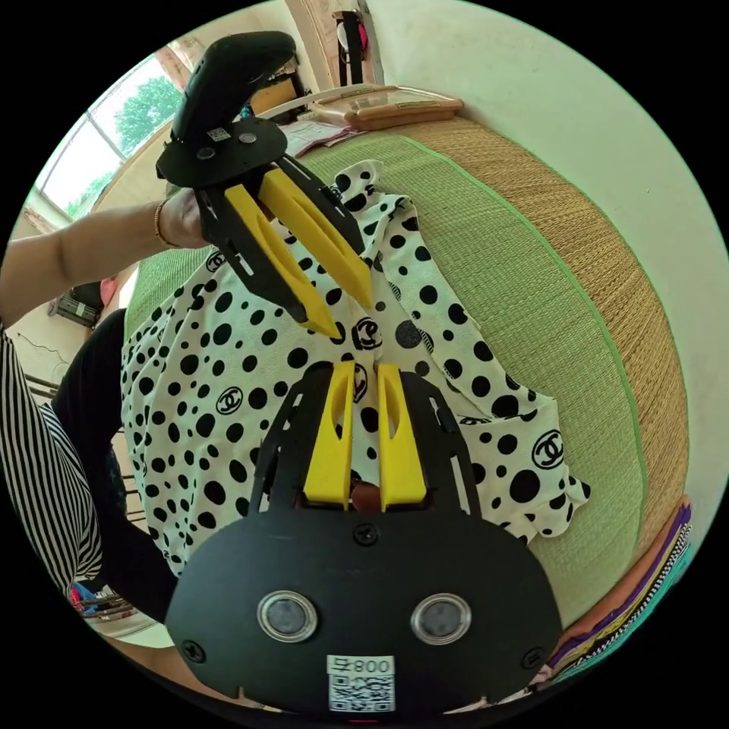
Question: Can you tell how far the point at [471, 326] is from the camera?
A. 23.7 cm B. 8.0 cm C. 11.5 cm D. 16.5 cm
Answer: D. 16.5 cm

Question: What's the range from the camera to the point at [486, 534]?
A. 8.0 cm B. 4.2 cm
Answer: B. 4.2 cm

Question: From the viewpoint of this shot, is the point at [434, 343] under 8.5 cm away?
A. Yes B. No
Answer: B. No

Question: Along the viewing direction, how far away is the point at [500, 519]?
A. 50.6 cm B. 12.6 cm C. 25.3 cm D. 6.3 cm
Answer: B. 12.6 cm

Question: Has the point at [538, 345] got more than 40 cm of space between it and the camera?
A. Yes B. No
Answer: B. No

